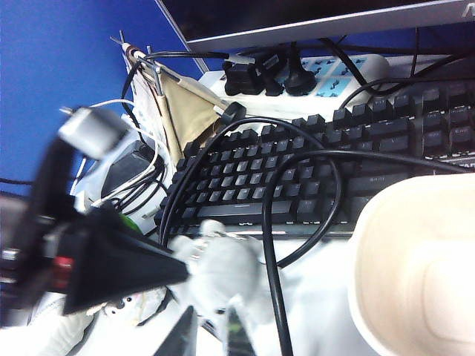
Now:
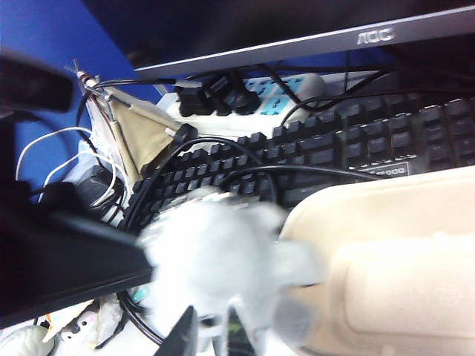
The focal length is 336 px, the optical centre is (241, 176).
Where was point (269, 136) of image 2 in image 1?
[327, 119]
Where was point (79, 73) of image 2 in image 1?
[124, 45]
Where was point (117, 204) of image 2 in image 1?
[158, 181]
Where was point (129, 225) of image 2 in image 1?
[173, 205]
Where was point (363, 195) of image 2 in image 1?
[457, 189]
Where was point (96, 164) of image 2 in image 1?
[138, 139]
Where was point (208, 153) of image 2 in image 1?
[259, 134]
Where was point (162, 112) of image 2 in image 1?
[207, 89]
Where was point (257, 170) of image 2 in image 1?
[317, 155]
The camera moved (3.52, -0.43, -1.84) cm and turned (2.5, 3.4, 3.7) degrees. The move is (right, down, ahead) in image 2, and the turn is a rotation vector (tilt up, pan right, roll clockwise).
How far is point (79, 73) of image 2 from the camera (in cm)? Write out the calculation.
Same point in image 1: (124, 45)
Lens distortion: small
With the camera's turn undone = (124, 45) rotated by (-2.5, -3.4, -3.7) degrees = (95, 67)
Shift in x = 95 − 79 = 16 px
Pixels from centre = 95 − 241 = -146 px
Depth = (focal length × move right − pixels from centre × move ahead) ÷ shift = (336 × 3.52 − (-146) × (-1.84)) ÷ 16 = (1182.72 − 268.64) ÷ 16 = 914.08 ÷ 16 = 57.1 cm
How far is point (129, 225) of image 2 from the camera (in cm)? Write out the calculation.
Same point in image 1: (173, 205)
Lens distortion: small
With the camera's turn undone = (173, 205) rotated by (-2.5, -3.4, -3.7) degrees = (154, 225)
Shift in x = 154 − 129 = 25 px
Pixels from centre = 154 − 241 = -87 px
Depth = (focal length × move right − pixels from centre × move ahead) ÷ shift = (336 × 3.52 − (-87) × (-1.84)) ÷ 25 = (1182.72 − 160.08) ÷ 25 = 1022.64 ÷ 25 = 40.9 cm
